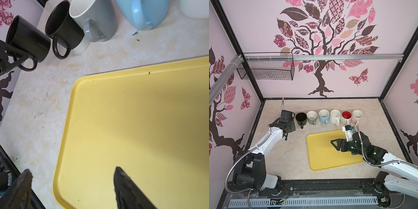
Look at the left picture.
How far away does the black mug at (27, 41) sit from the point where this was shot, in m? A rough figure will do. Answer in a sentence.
The range from the camera to the black mug at (27, 41) is 0.28 m.

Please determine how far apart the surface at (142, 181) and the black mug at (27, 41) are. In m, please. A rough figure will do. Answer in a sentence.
The straight-line distance between the surface at (142, 181) and the black mug at (27, 41) is 0.36 m.

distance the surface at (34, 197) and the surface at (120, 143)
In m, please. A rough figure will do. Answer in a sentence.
The straight-line distance between the surface at (34, 197) and the surface at (120, 143) is 0.27 m.

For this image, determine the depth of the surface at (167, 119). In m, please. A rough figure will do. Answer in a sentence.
Along the camera's viewing axis, the surface at (167, 119) is 0.23 m out.

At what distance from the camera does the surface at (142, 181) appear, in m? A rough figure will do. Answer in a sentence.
The distance from the camera to the surface at (142, 181) is 0.22 m.

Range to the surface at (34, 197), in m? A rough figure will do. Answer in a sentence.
The scene depth at the surface at (34, 197) is 0.31 m.

